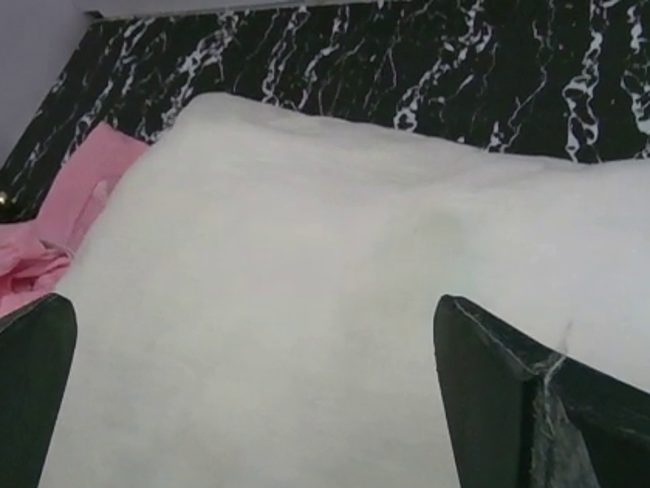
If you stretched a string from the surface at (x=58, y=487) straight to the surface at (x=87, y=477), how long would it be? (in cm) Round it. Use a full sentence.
In the real scene, the surface at (x=58, y=487) and the surface at (x=87, y=477) are separated by 3 centimetres, point to point.
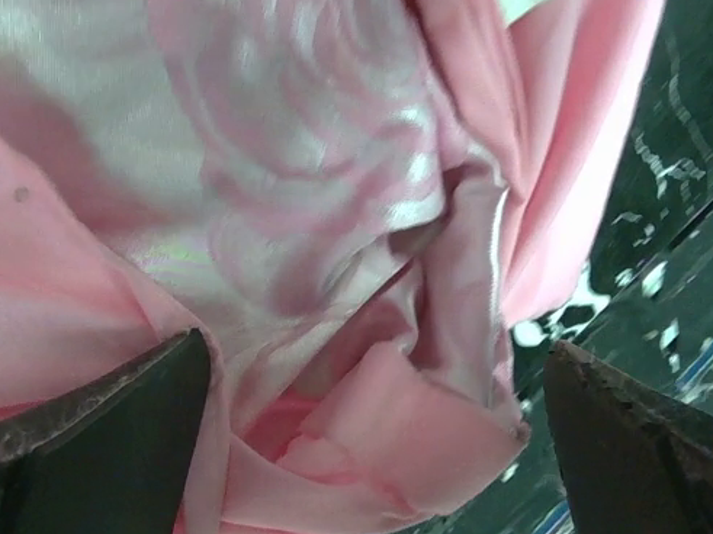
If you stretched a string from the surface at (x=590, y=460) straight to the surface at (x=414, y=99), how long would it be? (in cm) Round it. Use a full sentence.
In the real scene, the surface at (x=590, y=460) and the surface at (x=414, y=99) are separated by 10 centimetres, point to point.
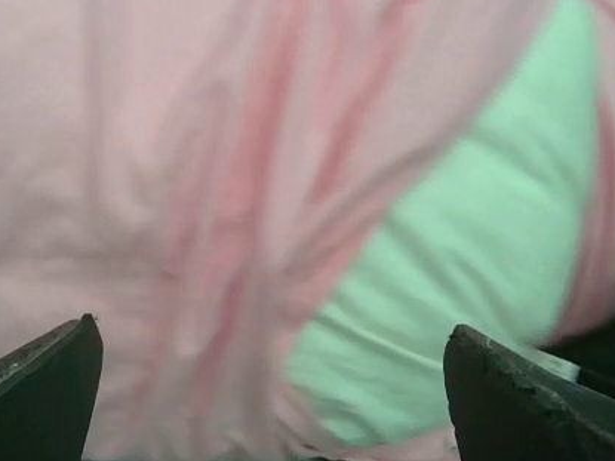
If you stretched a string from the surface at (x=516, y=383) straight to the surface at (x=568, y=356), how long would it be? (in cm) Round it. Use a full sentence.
In the real scene, the surface at (x=516, y=383) and the surface at (x=568, y=356) are separated by 30 centimetres, point to point.
